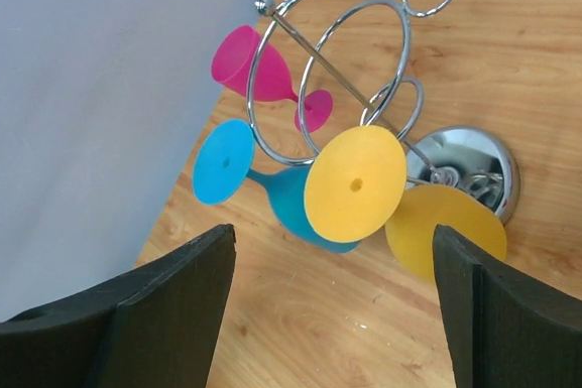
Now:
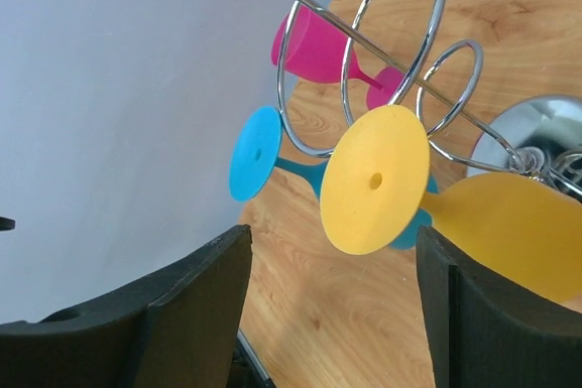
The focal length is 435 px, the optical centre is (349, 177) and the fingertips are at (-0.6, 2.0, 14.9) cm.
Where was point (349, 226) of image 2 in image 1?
[334, 221]
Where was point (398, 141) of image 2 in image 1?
[379, 153]
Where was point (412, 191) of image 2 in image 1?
[391, 194]
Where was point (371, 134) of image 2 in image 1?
[354, 146]
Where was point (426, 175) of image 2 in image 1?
[404, 181]
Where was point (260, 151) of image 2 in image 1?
[229, 160]
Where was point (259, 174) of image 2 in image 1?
[229, 180]
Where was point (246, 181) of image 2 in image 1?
[214, 186]
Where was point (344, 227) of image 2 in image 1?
[329, 222]
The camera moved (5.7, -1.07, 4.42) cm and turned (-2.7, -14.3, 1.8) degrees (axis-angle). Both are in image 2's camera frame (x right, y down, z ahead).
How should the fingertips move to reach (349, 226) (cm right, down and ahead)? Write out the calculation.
In image 1: (334, 221)
Lens distortion: small
With the camera's turn undone = (334, 221) rotated by (2.7, 14.3, -1.8) degrees = (445, 200)
Parallax in x = 445 - 349 = 96 px
Pixels from centre = 445 - 349 = 96 px
Depth = (focal length * move right - pixels from centre * move ahead) / parallax = (435 * 5.7 - 96 * 4.42) / 96 = (2479.5 - 424.32) / 96 = 2055.18 / 96 = 21.4 cm
Right of the camera = (x - centre x) * depth / focal length = (349 - 349) * 21.4 / 435 = 0.0 cm
Down from the camera = (y - centre y) * depth / focal length = (226 - 177) * 21.4 / 435 = 2.4 cm
Offset = (right, down, depth) - fingertips = (0.0, 2.4, 21.4) - (-0.6, 2.0, 14.9) = (0.6, 0.4, 6.5) cm
Between the fingers? no
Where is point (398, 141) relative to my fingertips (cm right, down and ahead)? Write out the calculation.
In image 1: (379, 153)
Lens distortion: small
With the camera's turn undone = (379, 153) rotated by (2.7, 14.3, -1.8) degrees = (492, 128)
Parallax in x = 492 - 398 = 94 px
Pixels from centre = 492 - 349 = 143 px
Depth = (focal length * move right - pixels from centre * move ahead) / parallax = (435 * 5.7 - 143 * 4.42) / 94 = (2479.5 - 632.06) / 94 = 1847.44 / 94 = 19.7 cm
Right of the camera = (x - centre x) * depth / focal length = (398 - 349) * 19.7 / 435 = 2.2 cm
Down from the camera = (y - centre y) * depth / focal length = (141 - 177) * 19.7 / 435 = -1.6 cm
Offset = (right, down, depth) - fingertips = (2.2, -1.6, 19.7) - (-0.6, 2.0, 14.9) = (2.8, -3.6, 4.8) cm
Between the fingers? no
